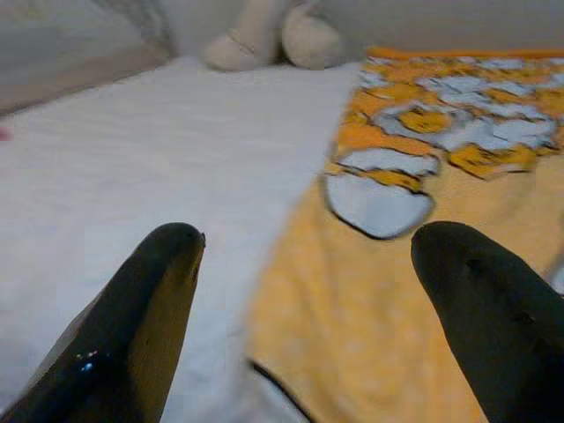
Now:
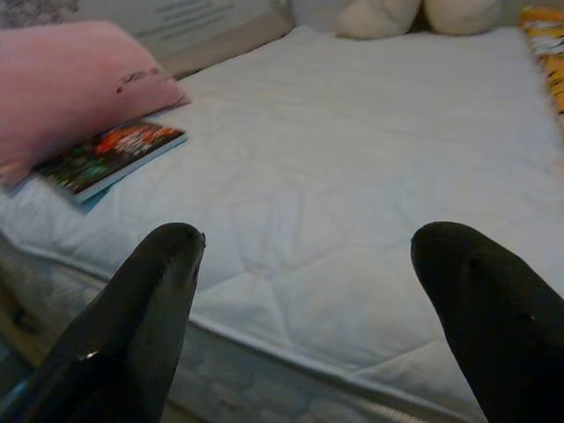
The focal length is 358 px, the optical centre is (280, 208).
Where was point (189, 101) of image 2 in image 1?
[8, 135]
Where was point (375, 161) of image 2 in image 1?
[147, 194]
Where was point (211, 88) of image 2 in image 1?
[44, 121]
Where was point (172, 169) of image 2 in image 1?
out of view
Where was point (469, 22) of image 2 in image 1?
[317, 57]
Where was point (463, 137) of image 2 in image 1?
[244, 167]
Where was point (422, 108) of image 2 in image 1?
[228, 139]
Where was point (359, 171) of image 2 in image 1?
[123, 205]
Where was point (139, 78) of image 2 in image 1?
out of view
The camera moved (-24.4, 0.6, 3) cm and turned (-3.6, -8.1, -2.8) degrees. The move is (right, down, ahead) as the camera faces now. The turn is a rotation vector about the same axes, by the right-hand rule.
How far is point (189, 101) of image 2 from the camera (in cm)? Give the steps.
In image 1: (8, 135)
Lens distortion: small
Without the rotation = (8, 135) rotated by (3.6, 8.1, 2.8) degrees = (81, 108)
Parallax in x = 81 - 189 = -108 px
Pixels from centre = 81 - 280 = -199 px
Depth = (focal length · move right - pixels from centre · move ahead) / parallax = (358 · (-24.4) - (-199) · 3) / (-108) = (-8735.2 - (-597)) / (-108) = -8138.2 / (-108) = 75.4 cm
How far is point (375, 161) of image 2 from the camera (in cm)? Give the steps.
In image 1: (147, 194)
Lens distortion: small
Without the rotation = (147, 194) rotated by (3.6, 8.1, 2.8) degrees = (203, 167)
Parallax in x = 203 - 375 = -172 px
Pixels from centre = 203 - 280 = -77 px
Depth = (focal length · move right - pixels from centre · move ahead) / parallax = (358 · (-24.4) - (-77) · 3) / (-172) = (-8735.2 - (-231)) / (-172) = -8504.2 / (-172) = 49.4 cm
